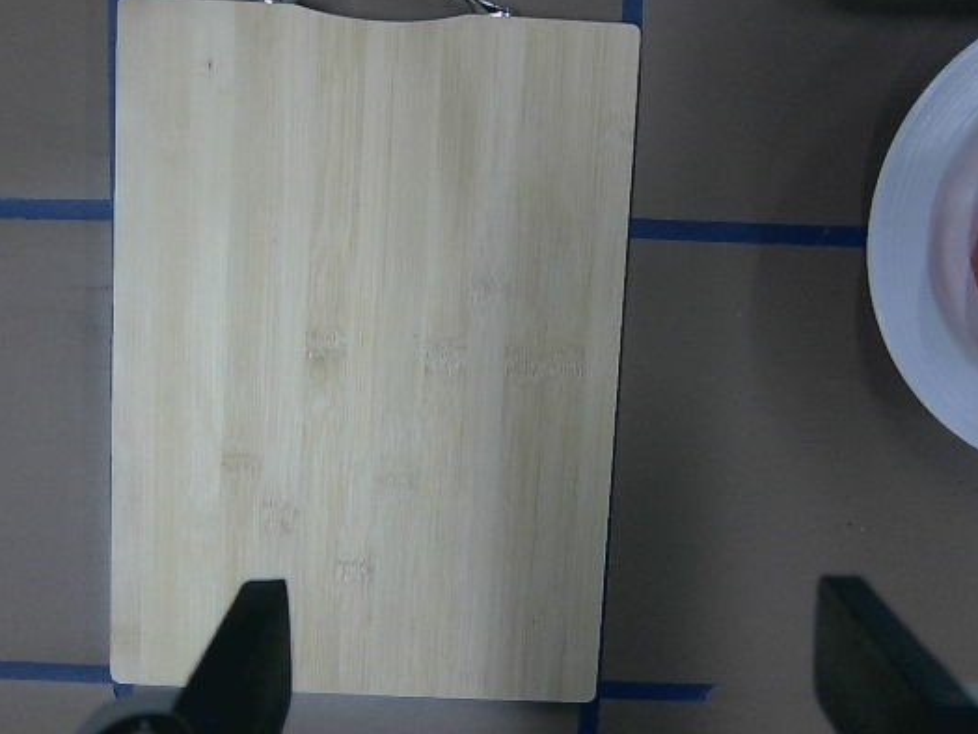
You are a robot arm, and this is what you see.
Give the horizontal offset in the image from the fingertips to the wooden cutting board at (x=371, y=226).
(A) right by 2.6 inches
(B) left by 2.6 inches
(B) left by 2.6 inches
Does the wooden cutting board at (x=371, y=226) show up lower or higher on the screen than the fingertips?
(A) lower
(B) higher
(B) higher
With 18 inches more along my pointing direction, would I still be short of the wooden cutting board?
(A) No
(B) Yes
(A) No
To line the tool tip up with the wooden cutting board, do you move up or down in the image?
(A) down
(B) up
(B) up
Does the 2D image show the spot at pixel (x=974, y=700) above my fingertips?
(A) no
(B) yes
(A) no
